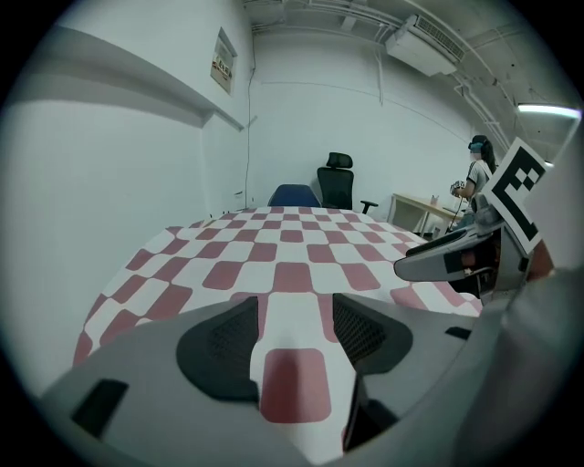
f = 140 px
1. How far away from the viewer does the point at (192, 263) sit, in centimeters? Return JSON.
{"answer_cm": 27.1}
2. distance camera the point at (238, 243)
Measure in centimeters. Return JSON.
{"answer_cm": 35.8}
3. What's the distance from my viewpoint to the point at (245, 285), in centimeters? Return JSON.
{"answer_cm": 23.2}
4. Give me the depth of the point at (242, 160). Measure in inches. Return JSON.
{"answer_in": 55.8}
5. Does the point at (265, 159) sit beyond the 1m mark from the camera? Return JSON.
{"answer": true}
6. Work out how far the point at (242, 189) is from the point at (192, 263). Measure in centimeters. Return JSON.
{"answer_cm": 140.1}
